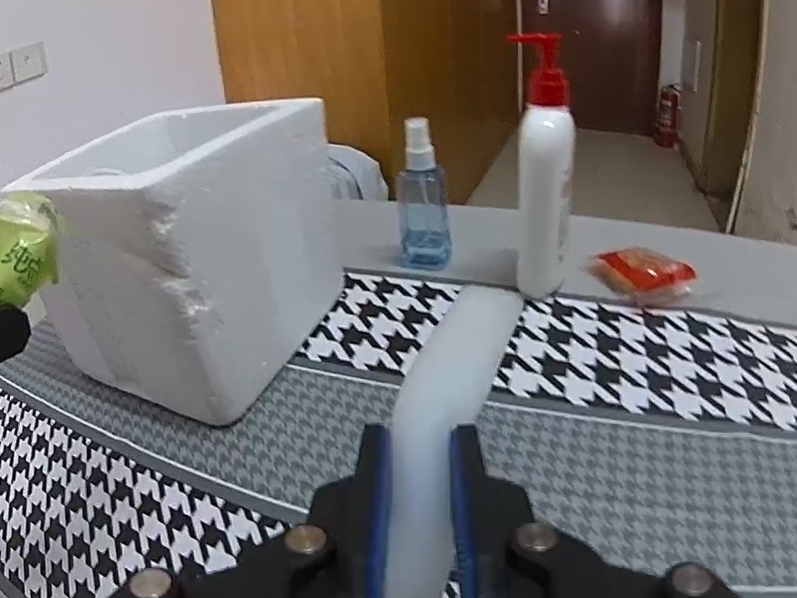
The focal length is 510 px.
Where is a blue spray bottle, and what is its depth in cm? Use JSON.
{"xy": [424, 207], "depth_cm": 42.1}
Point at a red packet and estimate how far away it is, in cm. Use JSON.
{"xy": [644, 270], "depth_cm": 38.1}
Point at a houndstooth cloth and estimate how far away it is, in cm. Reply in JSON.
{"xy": [711, 433], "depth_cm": 26.6}
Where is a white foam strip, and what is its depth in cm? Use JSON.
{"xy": [448, 400], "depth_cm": 13.3}
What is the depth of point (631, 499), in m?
0.24
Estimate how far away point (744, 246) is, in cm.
45.3
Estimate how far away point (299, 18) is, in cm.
131.6
